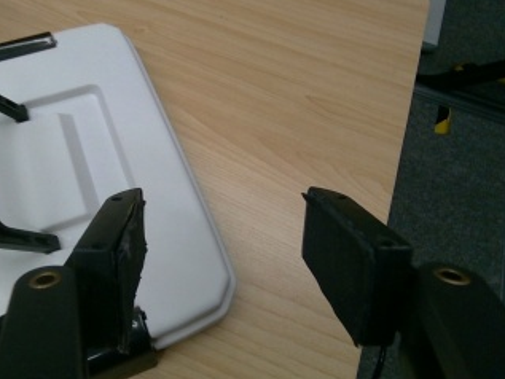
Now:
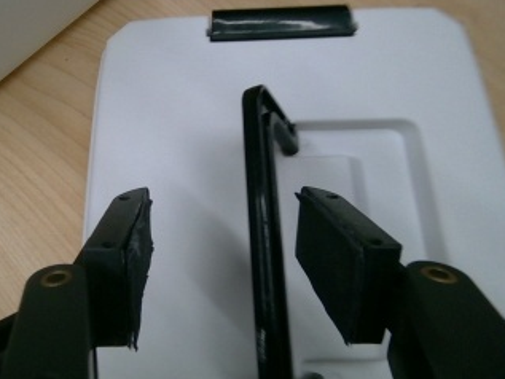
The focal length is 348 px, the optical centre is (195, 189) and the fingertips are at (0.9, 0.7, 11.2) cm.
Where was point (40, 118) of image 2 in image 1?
out of view
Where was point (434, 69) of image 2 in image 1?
[106, 54]
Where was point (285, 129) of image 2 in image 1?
[4, 104]
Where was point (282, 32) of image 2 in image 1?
[8, 54]
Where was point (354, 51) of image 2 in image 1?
[56, 55]
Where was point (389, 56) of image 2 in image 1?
[78, 53]
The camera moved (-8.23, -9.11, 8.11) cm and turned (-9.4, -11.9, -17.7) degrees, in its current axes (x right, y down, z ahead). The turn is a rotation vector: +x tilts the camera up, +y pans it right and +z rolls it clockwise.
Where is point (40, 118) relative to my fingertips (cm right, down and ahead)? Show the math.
Match in image 1: out of view, so can't triangulate
Estimated depth ≈ 18.4 cm
Right of the camera = (x - centre x) × depth / focal length = (40 - 195) × 18.4 / 348 = -8.2 cm
Down from the camera = (y - centre y) × depth / focal length = (118 - 189) × 18.4 / 348 = -3.8 cm
From the fingertips = (right, down, depth) - fingertips = (-8.2, -3.8, 18.4) - (0.9, 0.7, 11.2) = (-9.1, -4.5, 7.2) cm
Between the fingers? no
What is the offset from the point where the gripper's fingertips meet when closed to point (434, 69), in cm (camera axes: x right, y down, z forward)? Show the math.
Match in image 1: (106, 54)
Lens distortion: small
Corrected for the turn = (106, 54) rotated by (9.4, 11.9, 17.7) degrees = (232, -24)
Disparity in x = 232 - 434 = -202 px
Pixels from centre = 232 - 195 = 37 px
Depth = (focal length × move right - pixels from centre × move ahead) / disparity = (348 × (-8.23) - 37 × 8.11) / (-202) = (-2864.04 - 300.07) / (-202) = -3164.11 / (-202) = 15.7 cm
Right of the camera = (x - centre x) × depth / focal length = (434 - 195) × 15.7 / 348 = 10.8 cm
Down from the camera = (y - centre y) × depth / focal length = (69 - 189) × 15.7 / 348 = -5.4 cm
From the fingertips = (right, down, depth) - fingertips = (10.8, -5.4, 15.7) - (0.9, 0.7, 11.2) = (9.9, -6.1, 4.5) cm
Between the fingers? no
